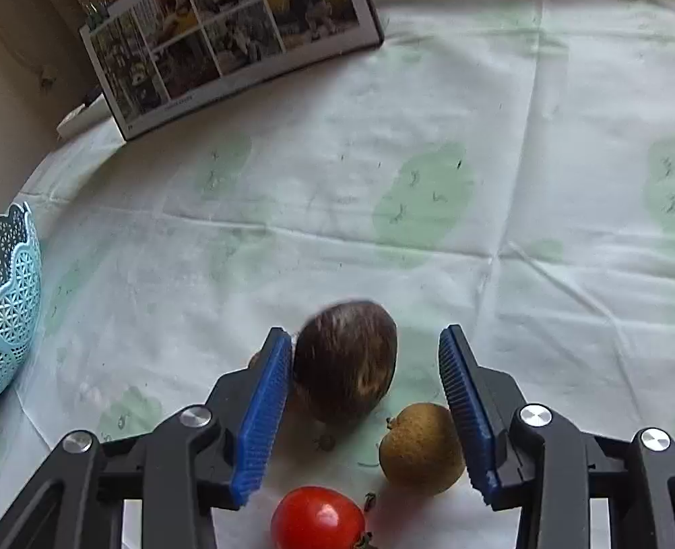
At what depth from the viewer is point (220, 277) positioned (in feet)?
0.69

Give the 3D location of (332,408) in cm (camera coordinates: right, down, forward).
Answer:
(-0.2, 4.1, 12.4)

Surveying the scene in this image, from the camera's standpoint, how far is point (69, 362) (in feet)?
0.74

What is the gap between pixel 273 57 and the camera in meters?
0.32

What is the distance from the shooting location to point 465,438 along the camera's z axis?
89 mm

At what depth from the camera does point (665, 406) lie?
96 mm

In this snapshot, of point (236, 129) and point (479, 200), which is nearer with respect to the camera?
point (479, 200)

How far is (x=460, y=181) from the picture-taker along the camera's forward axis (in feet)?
0.60

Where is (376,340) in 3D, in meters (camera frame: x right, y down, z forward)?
(0.011, 0.019, 0.120)

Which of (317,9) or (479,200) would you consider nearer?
(479,200)

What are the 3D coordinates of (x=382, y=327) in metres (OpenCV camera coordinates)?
(0.013, 0.016, 0.124)

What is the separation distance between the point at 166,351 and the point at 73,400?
0.08m

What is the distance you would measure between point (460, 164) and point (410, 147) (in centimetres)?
3.3

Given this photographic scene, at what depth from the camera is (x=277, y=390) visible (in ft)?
0.35

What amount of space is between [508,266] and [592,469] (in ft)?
0.31

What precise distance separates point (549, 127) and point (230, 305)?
18.0cm

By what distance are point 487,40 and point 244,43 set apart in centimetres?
20.4

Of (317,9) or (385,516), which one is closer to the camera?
(385,516)

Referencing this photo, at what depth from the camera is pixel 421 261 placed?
6.61 inches

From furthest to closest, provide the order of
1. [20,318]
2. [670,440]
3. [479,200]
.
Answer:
[20,318] → [479,200] → [670,440]

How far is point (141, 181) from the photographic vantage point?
32.2 cm

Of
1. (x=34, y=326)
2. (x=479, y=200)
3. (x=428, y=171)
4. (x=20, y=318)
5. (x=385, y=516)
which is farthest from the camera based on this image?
(x=34, y=326)

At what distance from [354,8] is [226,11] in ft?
0.37
